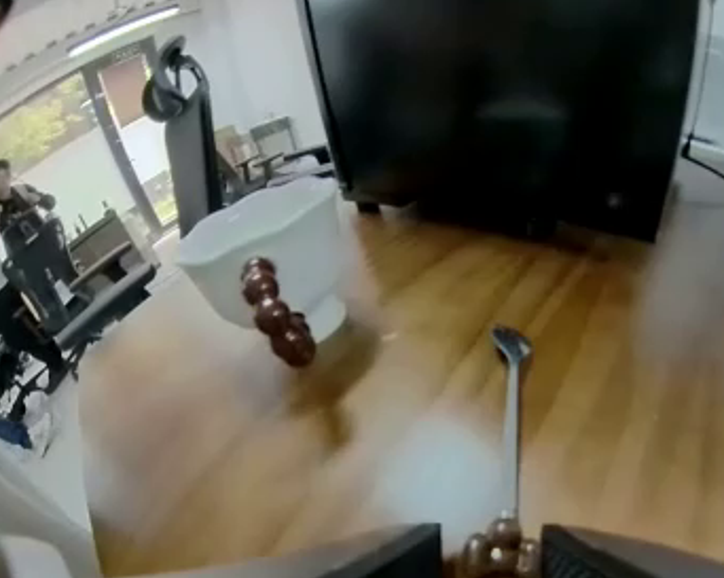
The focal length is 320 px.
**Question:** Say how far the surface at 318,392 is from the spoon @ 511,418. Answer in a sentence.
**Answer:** The 3D distance between the surface at 318,392 and the spoon @ 511,418 comes to 11.1 cm.

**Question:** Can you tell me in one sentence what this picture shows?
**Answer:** A gripper's view of a wooden tabletop with a white bowl, utensils with brown beaded handles and a large black screen, with office chairs and a person in the background.

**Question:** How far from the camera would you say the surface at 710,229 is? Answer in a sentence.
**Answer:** The distance between the lens and the surface at 710,229 is 20.7 cm.

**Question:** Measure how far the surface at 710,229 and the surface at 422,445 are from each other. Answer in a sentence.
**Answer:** The distance of the surface at 710,229 from the surface at 422,445 is about 36.1 cm.

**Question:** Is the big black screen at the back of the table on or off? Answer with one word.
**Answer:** Off

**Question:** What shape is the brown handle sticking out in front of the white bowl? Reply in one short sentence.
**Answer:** It looks like a row of rounded beads joined together.

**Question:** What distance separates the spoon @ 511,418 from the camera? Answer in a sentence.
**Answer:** From the look of it, the spoon @ 511,418 is 12.3 cm from the camera.

